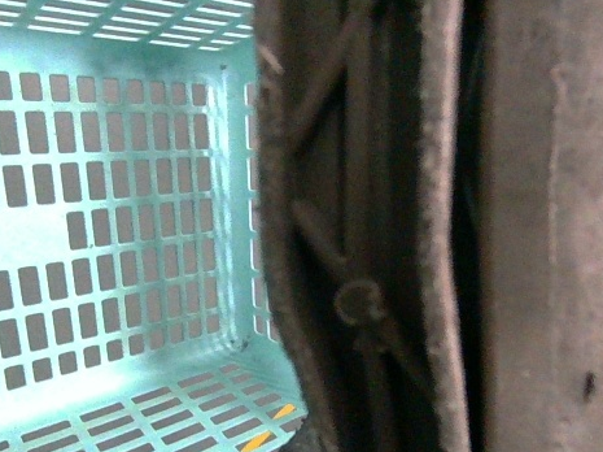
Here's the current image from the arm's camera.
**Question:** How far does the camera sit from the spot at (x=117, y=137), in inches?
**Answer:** 12.1

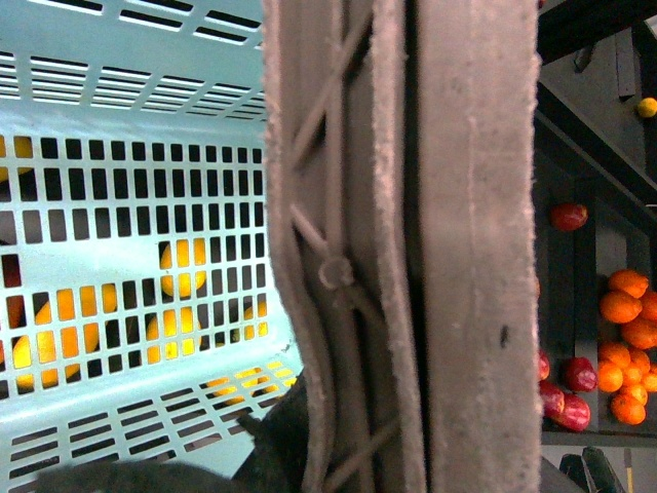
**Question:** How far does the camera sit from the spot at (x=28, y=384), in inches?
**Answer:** 10.9

